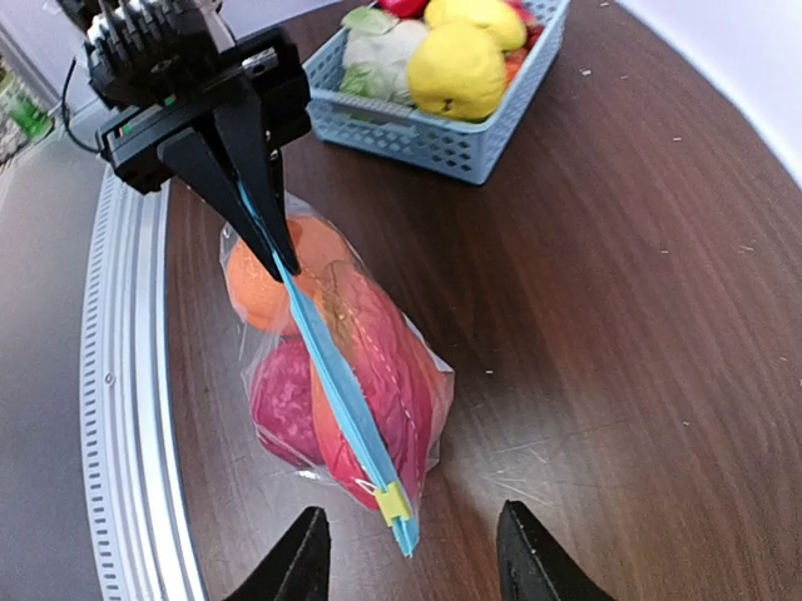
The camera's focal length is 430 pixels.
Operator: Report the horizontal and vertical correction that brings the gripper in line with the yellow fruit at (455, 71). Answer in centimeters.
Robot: right 3.1 cm / up 12.4 cm
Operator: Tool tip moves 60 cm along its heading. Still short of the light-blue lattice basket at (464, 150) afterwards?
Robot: no
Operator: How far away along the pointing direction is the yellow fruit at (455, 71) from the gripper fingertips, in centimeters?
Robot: 24.4 cm
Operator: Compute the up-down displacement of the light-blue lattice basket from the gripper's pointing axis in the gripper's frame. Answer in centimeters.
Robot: up 6.3 cm
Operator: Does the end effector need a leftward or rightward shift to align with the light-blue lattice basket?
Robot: right
